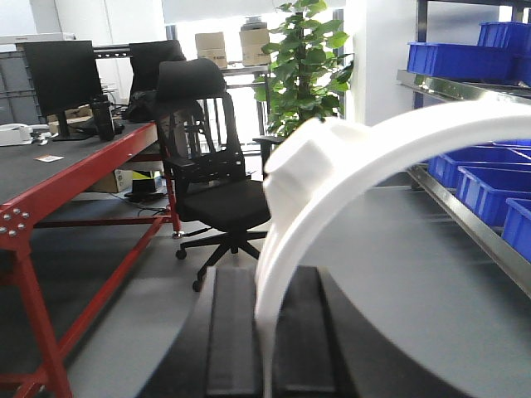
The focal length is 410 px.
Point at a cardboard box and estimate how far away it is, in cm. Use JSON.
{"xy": [253, 39], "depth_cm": 329.1}
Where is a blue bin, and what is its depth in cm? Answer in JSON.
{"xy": [484, 190], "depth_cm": 168.9}
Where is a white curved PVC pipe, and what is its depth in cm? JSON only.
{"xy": [328, 162], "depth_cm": 8.7}
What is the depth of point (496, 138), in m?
0.08
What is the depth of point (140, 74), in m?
2.55
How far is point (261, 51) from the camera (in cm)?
324.9
